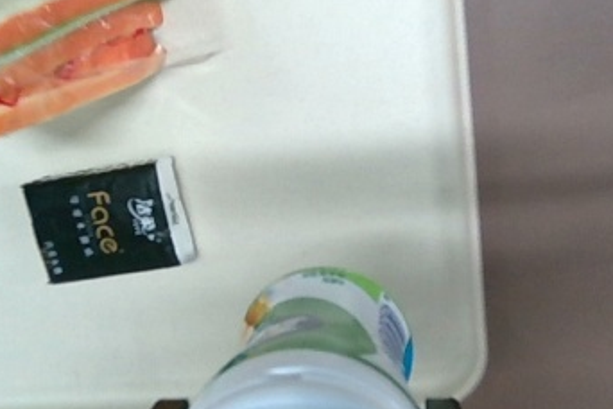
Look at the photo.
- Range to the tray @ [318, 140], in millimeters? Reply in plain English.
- The tray @ [318, 140] lies at roughly 348 mm from the camera.
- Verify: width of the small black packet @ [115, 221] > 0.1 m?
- No.
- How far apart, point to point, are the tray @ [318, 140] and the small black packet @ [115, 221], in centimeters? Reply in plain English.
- The direct distance between the tray @ [318, 140] and the small black packet @ [115, 221] works out to 10.7 cm.
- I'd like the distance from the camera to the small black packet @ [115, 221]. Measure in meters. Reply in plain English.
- The depth of the small black packet @ [115, 221] is 0.339 m.
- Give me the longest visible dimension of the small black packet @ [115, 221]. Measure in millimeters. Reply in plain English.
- The longest side of the small black packet @ [115, 221] is approximately 74 mm.
